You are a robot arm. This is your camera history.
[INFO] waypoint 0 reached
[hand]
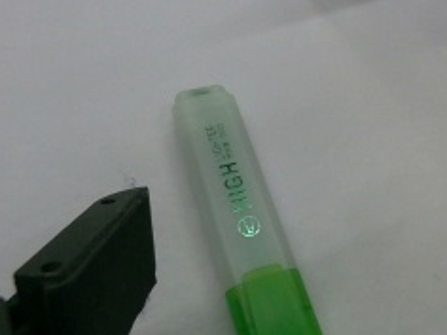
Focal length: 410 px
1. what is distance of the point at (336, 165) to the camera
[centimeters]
Around 16.0 centimetres.
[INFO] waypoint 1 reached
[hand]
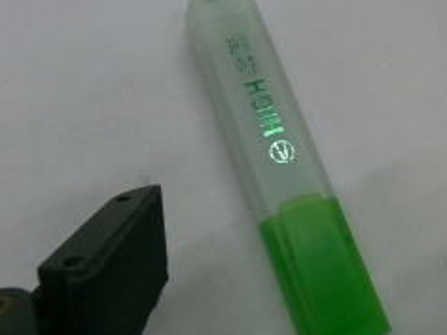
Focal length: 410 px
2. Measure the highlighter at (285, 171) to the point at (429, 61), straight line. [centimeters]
Around 7.5 centimetres.
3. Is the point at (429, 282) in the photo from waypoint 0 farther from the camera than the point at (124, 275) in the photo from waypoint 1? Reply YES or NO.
YES.
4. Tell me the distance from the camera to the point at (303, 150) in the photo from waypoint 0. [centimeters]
Around 16.4 centimetres.
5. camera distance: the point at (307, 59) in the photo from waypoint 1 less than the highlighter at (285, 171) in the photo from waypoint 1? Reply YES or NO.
NO.
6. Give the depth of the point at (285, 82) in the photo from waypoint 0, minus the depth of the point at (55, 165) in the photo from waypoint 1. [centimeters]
5.2 centimetres.
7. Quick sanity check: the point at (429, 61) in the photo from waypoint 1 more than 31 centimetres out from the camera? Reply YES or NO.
NO.
